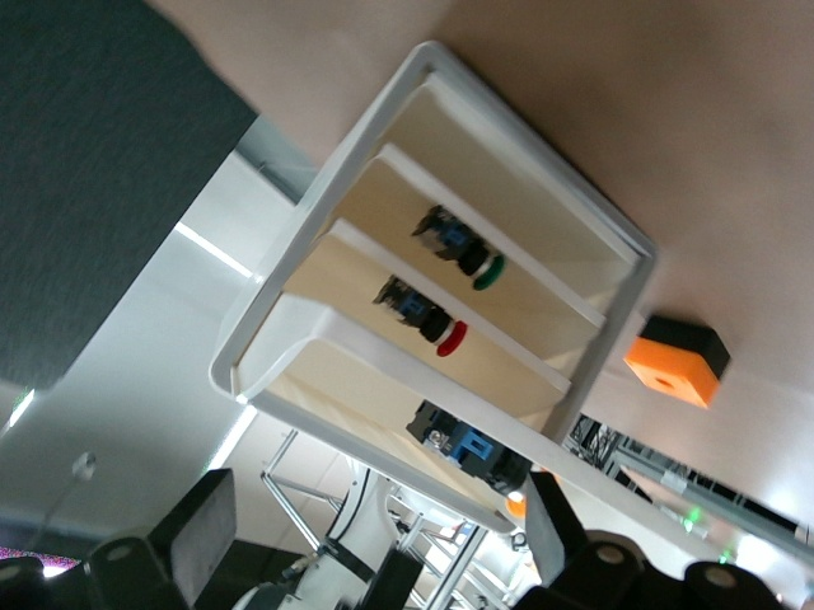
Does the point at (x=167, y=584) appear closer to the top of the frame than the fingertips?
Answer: No.
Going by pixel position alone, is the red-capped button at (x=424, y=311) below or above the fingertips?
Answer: In the photo, the red-capped button at (x=424, y=311) is above the fingertips.
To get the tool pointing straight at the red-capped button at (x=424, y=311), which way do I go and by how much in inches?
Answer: Go 0.8 inches right and 1.6 inches up.
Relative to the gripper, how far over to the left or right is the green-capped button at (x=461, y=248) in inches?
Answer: Just about 2.0 inches right.
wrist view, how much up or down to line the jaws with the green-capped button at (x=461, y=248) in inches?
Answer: Target offset 3.6 inches up.
